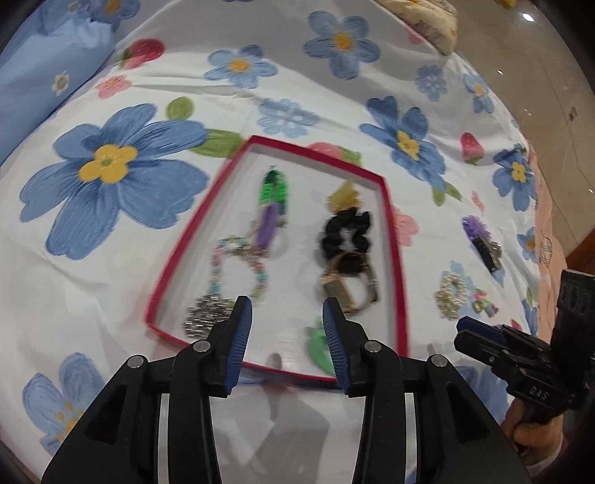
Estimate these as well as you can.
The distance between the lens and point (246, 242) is 220 mm.
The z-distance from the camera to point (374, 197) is 329 mm.
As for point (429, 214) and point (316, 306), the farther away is point (429, 214).
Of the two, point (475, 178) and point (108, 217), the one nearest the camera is point (108, 217).
